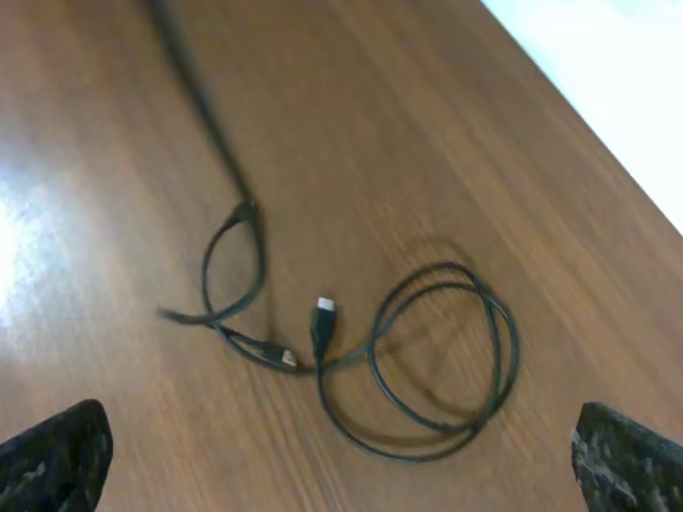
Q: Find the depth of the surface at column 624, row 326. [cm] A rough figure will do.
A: That's 42 cm.
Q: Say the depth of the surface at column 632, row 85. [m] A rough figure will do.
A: I'd say 0.41 m.
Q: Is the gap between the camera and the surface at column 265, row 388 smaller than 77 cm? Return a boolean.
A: True
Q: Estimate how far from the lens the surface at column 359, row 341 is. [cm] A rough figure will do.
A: It's roughly 42 cm from the lens.
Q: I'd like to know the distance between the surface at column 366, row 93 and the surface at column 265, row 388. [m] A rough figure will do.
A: My estimate is 0.32 m.
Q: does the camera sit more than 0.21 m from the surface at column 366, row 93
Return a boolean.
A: True
